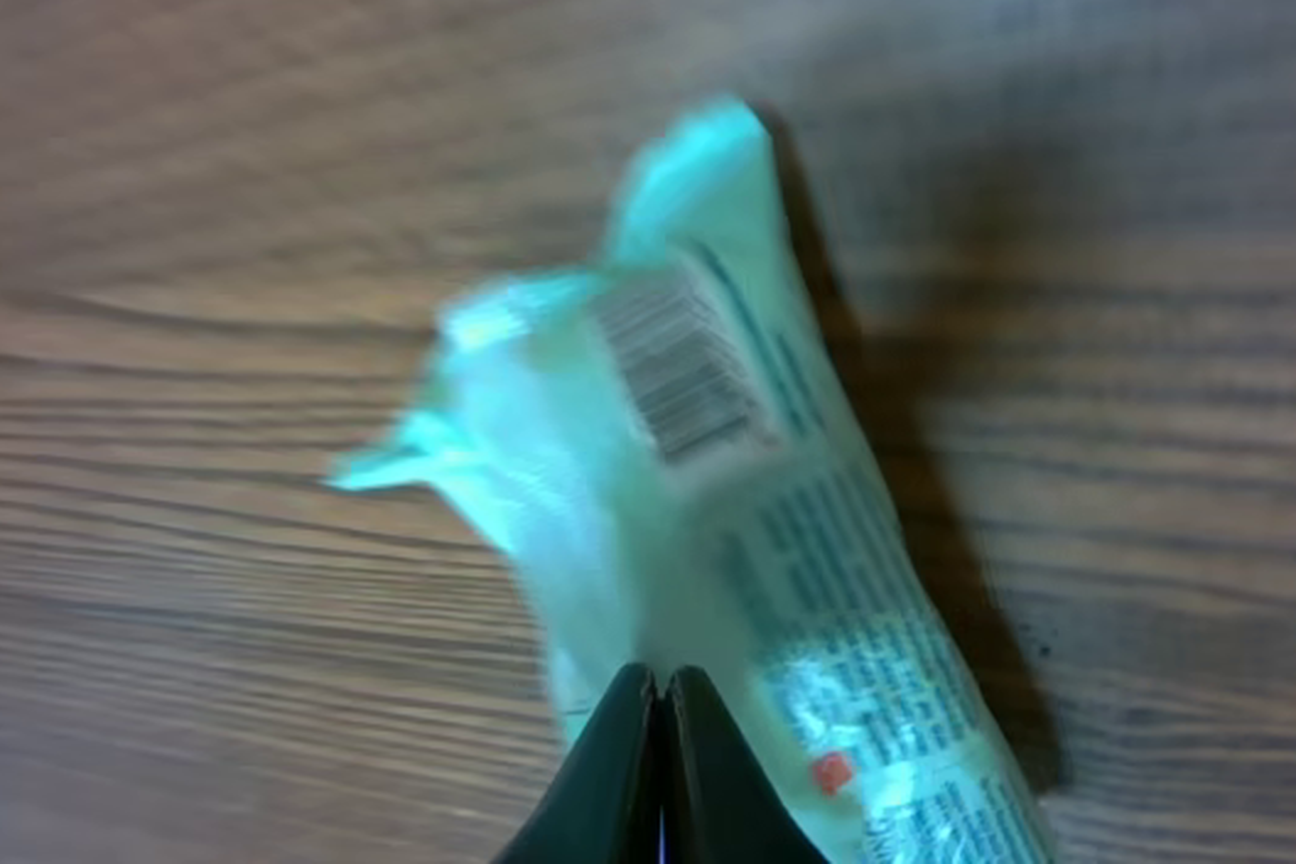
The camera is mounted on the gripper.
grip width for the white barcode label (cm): 1.8
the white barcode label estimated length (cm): 2.8
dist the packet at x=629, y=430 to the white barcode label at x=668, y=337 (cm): 1.6
